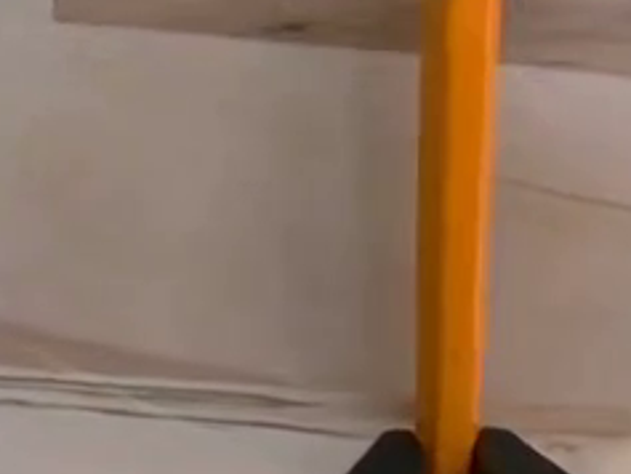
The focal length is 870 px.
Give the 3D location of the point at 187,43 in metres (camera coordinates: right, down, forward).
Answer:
(-0.013, -0.020, 0.095)

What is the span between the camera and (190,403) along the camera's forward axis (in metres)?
0.115

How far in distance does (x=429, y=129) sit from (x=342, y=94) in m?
0.011

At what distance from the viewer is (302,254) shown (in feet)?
0.347

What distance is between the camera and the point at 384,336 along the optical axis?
111 mm

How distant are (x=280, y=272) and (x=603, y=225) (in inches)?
1.57

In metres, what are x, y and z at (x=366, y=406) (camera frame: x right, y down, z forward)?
(0.007, 0.023, 0.116)

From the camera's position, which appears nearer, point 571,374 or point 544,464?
point 544,464

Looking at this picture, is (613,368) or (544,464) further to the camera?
(613,368)

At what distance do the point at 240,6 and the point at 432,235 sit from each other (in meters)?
0.031

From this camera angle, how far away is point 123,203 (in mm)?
103

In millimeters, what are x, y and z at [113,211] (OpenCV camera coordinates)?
(-23, -3, 104)

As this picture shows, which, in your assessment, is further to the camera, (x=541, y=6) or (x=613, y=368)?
(x=613, y=368)

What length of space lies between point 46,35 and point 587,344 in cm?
7.5

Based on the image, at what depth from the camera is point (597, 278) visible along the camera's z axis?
4.22 inches

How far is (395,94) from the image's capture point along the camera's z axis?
0.319 ft

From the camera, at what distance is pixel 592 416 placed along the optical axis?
0.117 metres

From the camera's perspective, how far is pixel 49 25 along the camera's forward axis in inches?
3.74

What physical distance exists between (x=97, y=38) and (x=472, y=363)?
55 millimetres

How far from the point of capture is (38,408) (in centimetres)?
11.6

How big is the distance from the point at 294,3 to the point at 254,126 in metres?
0.014
